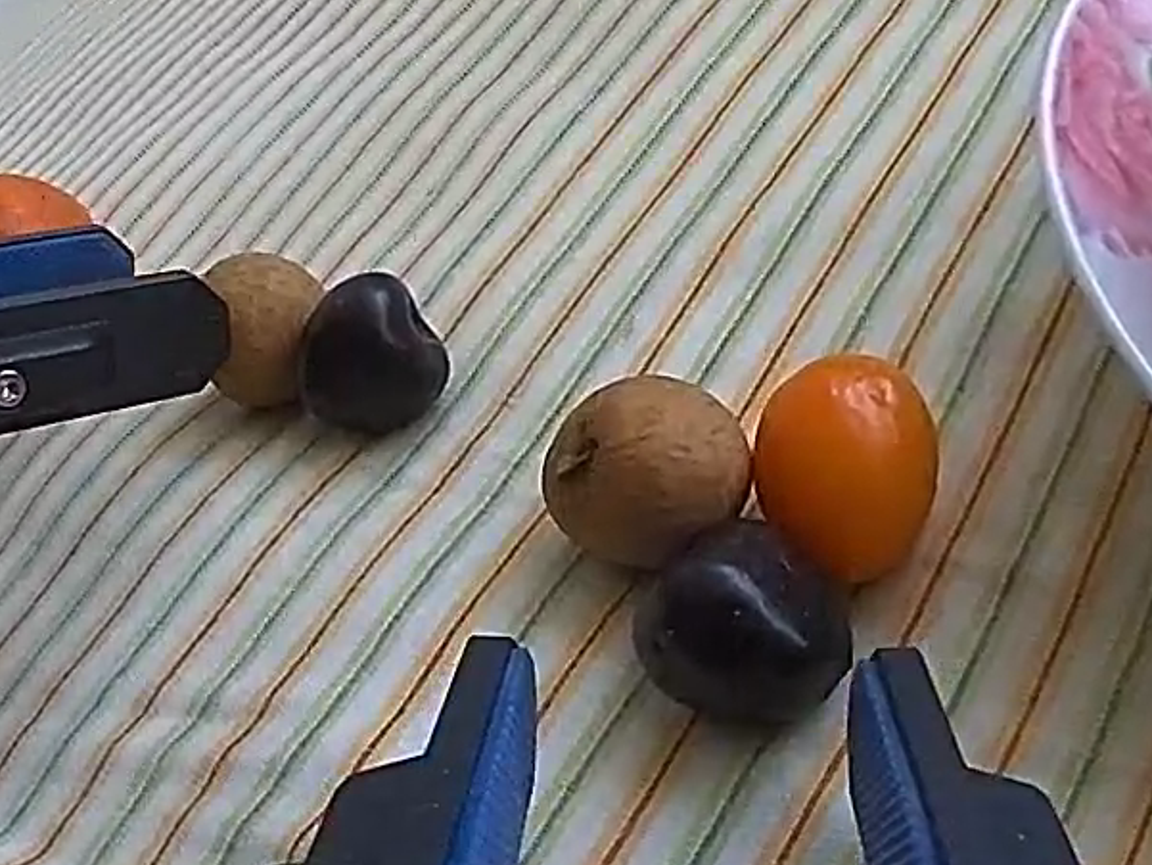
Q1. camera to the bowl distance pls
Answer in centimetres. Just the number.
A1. 15.7

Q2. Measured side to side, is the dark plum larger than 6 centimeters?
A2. no

